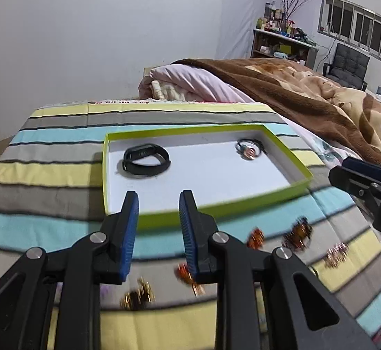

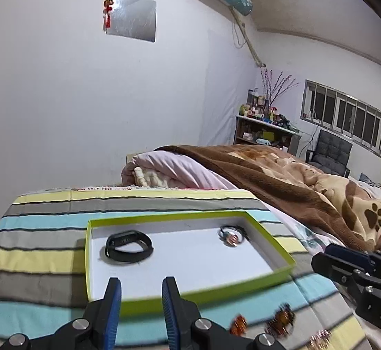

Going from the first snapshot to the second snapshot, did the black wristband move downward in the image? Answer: Yes
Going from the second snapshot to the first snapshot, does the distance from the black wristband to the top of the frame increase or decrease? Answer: Decrease
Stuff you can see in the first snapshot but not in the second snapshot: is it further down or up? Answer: Down
